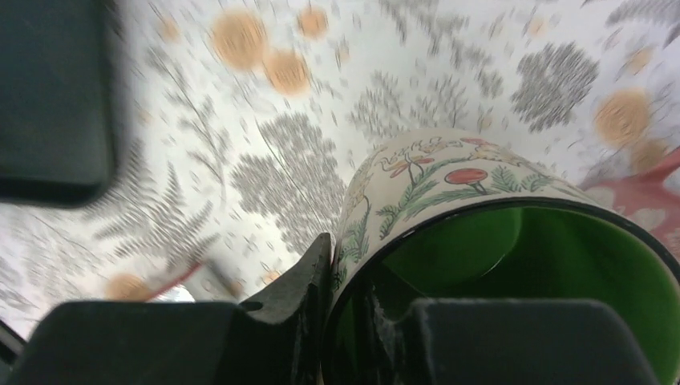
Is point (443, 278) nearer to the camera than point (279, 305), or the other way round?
point (279, 305)
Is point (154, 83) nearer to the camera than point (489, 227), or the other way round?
point (489, 227)
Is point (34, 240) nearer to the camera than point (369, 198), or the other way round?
point (369, 198)
